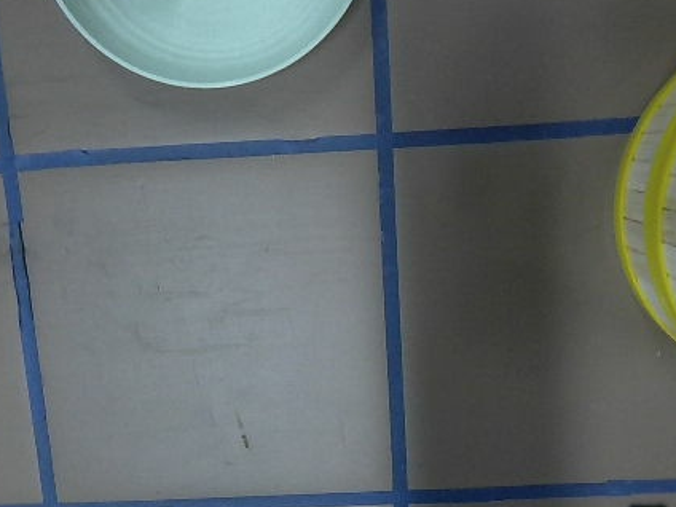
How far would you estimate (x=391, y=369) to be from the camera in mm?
486

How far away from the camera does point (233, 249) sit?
478 mm

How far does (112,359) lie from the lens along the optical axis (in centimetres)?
49.3

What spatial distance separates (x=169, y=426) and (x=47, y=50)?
10.10 inches

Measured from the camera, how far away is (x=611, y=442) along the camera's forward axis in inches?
19.17

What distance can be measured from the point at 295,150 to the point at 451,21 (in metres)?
0.124

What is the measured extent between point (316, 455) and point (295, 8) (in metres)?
0.289

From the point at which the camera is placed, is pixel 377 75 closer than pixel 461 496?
Yes

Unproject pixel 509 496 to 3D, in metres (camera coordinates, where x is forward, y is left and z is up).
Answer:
(0.496, -0.116, -0.164)

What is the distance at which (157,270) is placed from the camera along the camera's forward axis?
483 millimetres

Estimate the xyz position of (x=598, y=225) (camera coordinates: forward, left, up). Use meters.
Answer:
(0.465, -0.164, 0.018)

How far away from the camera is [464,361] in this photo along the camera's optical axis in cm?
48.3

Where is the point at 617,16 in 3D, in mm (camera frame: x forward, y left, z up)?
(445, -169, 143)

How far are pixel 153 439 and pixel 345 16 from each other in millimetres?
305

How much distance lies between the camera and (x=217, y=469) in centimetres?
50.2

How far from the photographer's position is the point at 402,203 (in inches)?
18.46

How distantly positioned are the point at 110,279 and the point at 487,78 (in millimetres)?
273

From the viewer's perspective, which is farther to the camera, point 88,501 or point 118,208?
point 88,501

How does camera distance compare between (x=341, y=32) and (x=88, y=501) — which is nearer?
(x=341, y=32)

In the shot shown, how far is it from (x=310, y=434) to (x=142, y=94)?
24.7 centimetres

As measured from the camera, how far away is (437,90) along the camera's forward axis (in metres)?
0.457
